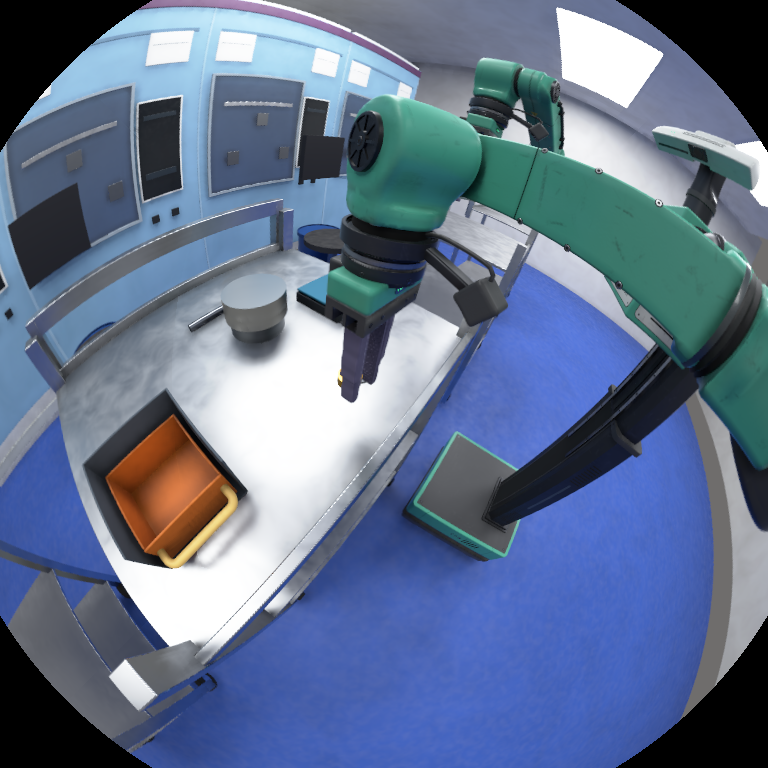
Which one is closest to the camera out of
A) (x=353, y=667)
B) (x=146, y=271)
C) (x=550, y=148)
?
(x=550, y=148)

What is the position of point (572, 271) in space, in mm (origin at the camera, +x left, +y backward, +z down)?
(-3160, -3488, -1886)

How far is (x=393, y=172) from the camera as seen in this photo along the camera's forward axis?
110 millimetres

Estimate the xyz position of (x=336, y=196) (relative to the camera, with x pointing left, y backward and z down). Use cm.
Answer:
(47.1, -220.8, -186.1)

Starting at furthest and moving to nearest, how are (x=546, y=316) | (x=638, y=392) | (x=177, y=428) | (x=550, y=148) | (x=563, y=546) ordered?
(x=546, y=316) > (x=563, y=546) > (x=638, y=392) > (x=550, y=148) > (x=177, y=428)

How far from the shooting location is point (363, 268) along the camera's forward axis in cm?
16.5

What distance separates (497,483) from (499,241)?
116.1 cm

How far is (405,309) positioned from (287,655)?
124.9cm

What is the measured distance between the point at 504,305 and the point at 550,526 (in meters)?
1.510

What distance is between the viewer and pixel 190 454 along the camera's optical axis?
0.265 meters

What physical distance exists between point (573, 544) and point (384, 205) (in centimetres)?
171.6

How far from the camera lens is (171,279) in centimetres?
134.8

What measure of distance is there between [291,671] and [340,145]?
2.843m

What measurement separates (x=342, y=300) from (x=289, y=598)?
62.5 cm

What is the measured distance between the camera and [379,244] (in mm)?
147

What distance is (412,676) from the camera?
60.7cm

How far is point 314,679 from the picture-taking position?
549 mm

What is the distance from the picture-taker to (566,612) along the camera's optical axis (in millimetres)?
793

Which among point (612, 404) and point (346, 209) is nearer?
point (612, 404)

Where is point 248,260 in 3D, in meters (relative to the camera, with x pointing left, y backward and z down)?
(0.348, -0.585, -0.318)

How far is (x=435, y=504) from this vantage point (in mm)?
906

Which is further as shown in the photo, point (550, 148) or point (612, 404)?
point (612, 404)
